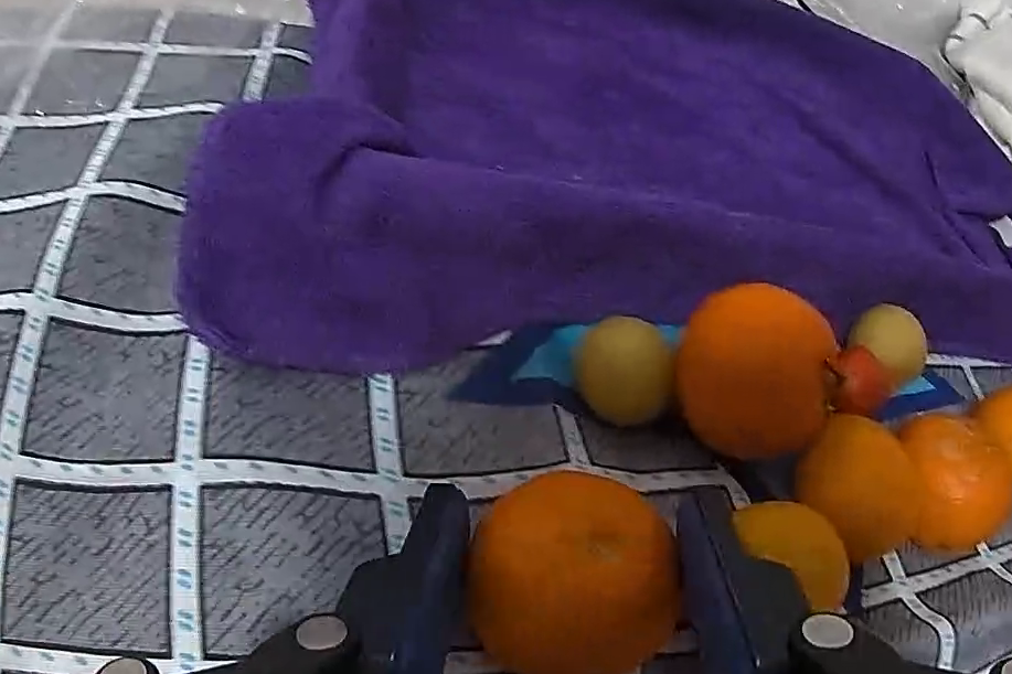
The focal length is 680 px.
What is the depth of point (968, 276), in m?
0.207
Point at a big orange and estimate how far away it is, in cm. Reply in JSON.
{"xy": [573, 568], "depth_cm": 9.7}
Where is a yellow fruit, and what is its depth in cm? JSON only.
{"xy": [622, 364], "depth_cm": 15.5}
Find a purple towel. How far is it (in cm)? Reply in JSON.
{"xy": [530, 125], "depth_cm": 22.5}
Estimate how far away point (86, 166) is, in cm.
15.1
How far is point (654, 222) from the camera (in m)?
0.161
